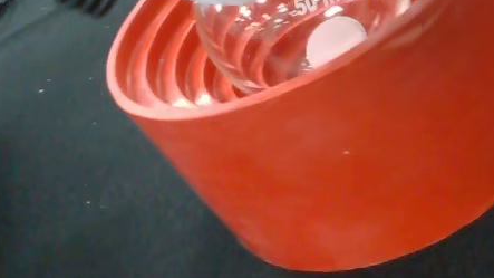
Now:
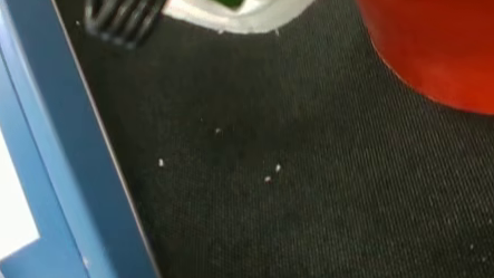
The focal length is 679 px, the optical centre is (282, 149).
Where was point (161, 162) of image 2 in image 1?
out of view
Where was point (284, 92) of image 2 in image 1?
[145, 269]
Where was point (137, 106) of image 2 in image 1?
out of view
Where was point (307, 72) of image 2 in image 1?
[166, 245]
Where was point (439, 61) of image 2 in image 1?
[257, 232]
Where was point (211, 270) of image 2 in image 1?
out of view
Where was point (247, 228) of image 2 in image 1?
out of view
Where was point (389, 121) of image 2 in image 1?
out of view
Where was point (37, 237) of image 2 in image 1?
out of view
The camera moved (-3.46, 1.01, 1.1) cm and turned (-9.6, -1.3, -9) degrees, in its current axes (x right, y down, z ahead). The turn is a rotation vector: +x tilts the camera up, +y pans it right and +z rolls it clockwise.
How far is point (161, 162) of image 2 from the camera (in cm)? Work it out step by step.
Match in image 1: out of view, so can't triangulate
Depth ≈ 17.0 cm
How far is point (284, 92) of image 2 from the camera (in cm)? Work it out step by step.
Match in image 1: (145, 269)
Lens distortion: small
Without the rotation = (145, 269) rotated by (9.6, 1.3, 9) degrees = (155, 133)
Disparity in x = 155 − 284 = -129 px
Pixels from centre = 155 − 282 = -127 px
Depth = (focal length × move right − pixels from centre × move ahead) / disparity = (679 × (-3.46) − (-127) × 1.1) / (-129) = (-2349.34 − (-139.7)) / (-129) = -2209.64 / (-129) = 17.1 cm
